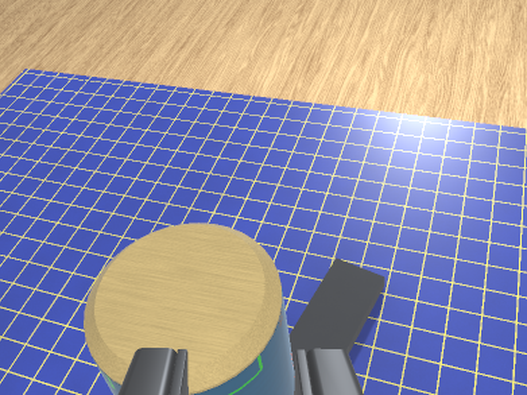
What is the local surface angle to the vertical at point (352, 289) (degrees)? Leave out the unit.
90
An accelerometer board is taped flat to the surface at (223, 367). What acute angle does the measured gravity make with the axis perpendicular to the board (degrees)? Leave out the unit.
45
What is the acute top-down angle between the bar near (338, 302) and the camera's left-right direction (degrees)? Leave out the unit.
59
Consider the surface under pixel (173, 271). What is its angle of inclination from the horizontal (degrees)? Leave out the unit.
0
